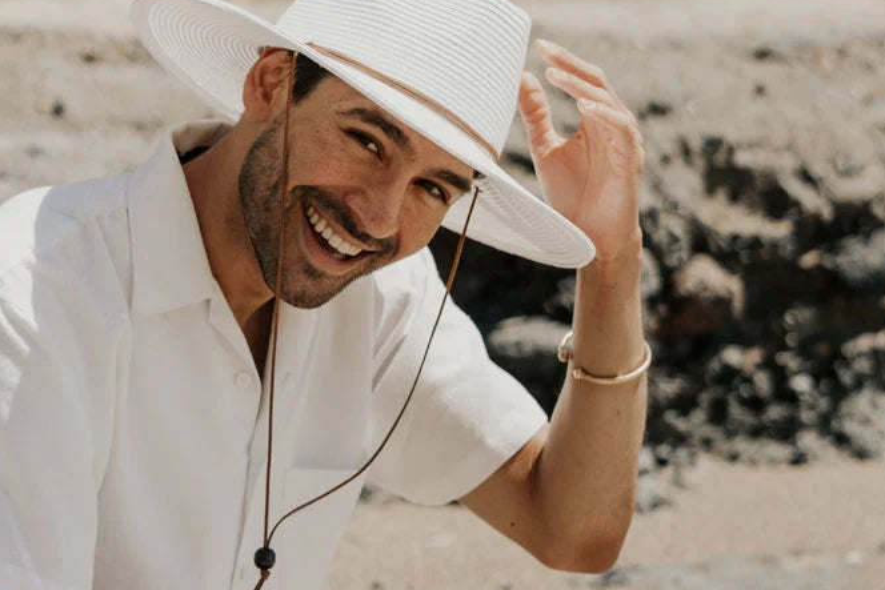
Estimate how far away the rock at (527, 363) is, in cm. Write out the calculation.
Opposite edges: (545, 317), (546, 409)
Physical size ≈ 26.7 cm
Size in pixels = sqrt((546 - 545)^2 + (409 - 317)^2) = 92 px
Focal length ≈ 1770 px
Distance = focal length * physical size / size in pixels = 1770 * 26.7 / 92 = 513.7 cm
